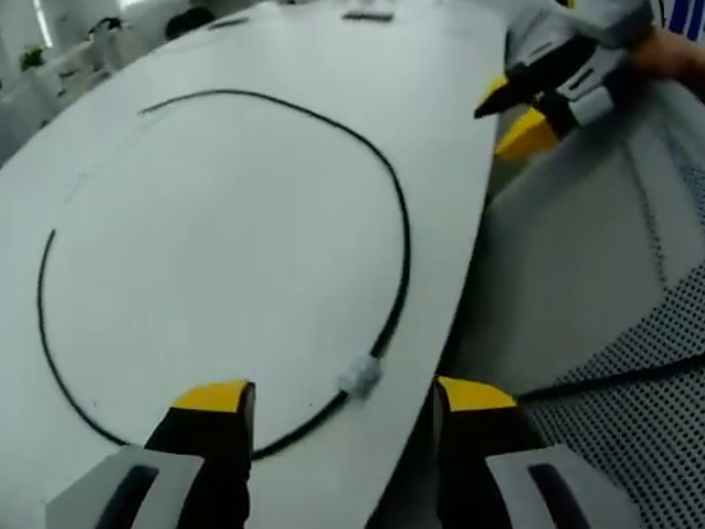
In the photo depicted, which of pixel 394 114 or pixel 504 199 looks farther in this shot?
pixel 394 114

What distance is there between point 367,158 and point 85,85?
2.665 m

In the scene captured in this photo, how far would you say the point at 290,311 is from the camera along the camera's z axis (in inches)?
10.40

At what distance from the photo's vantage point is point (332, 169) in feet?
1.203

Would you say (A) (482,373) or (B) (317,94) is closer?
(A) (482,373)

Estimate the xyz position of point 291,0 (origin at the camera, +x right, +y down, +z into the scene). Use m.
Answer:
(-0.265, -1.177, 1.062)

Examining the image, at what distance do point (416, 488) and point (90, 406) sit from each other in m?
0.285

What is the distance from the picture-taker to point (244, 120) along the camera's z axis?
442 millimetres

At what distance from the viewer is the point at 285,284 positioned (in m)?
0.279

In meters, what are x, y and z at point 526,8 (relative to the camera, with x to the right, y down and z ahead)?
(1.102, -1.535, 1.274)

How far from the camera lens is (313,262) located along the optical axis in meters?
0.292

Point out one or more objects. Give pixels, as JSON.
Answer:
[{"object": "cable gland", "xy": [360, 373]}]

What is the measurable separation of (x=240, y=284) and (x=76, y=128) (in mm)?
707

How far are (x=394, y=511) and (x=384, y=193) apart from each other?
302 millimetres

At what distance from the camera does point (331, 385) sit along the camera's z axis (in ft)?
0.752

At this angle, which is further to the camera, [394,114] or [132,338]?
[394,114]

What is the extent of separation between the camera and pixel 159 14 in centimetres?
111.9

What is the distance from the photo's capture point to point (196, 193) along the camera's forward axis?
1.148 feet
